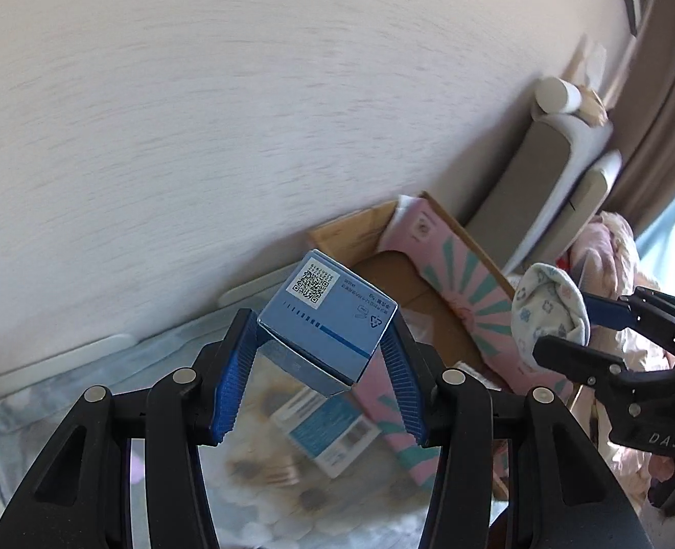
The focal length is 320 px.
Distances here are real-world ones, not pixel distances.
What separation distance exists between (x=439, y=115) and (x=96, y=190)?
322 millimetres

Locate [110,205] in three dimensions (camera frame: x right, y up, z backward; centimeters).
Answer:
(-14.9, 4.3, -16.3)

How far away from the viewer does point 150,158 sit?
0.521 feet

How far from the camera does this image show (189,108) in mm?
149

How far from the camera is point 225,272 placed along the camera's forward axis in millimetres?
298

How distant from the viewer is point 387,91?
0.748 feet

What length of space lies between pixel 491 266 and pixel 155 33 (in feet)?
1.181

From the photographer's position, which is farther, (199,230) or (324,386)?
(199,230)

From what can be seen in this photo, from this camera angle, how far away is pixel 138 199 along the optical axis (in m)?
0.175

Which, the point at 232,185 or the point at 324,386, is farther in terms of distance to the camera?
the point at 232,185

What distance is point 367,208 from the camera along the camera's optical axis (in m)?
0.358

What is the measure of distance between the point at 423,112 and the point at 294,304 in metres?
0.263

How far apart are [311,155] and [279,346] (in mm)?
185

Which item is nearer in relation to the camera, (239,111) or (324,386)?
(324,386)

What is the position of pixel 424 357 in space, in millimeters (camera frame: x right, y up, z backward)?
(26, -25, -90)

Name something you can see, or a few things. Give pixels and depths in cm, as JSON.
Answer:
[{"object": "open box", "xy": [427, 293], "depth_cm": 40.5}, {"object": "small blue box", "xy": [327, 326], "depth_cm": 10.1}]

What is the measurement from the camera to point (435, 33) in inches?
7.80

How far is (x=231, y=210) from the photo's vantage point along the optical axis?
238mm
